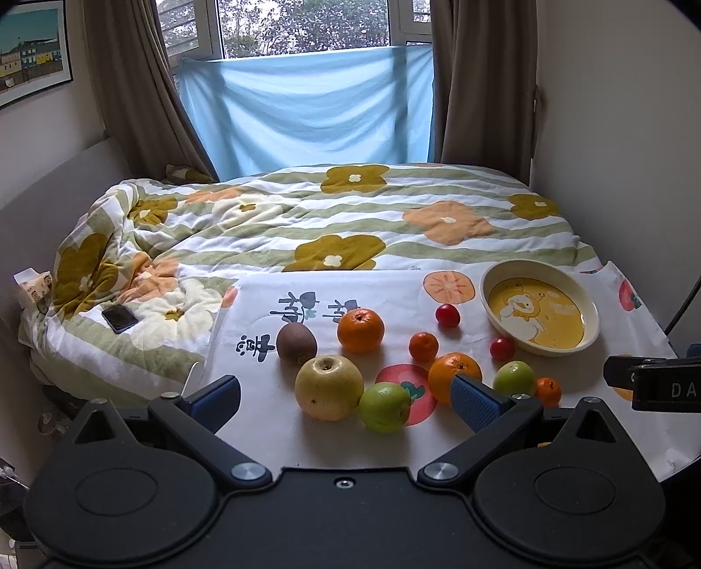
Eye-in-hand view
Checking the black phone at x=119, y=318 against the flowered quilt at x=350, y=228, the one with less depth is the black phone.
From the lens, the yellow apple at x=329, y=387 is about 313 mm away.
The distance from the yellow apple at x=329, y=387 to the flowered quilt at x=350, y=228 is 746 mm.
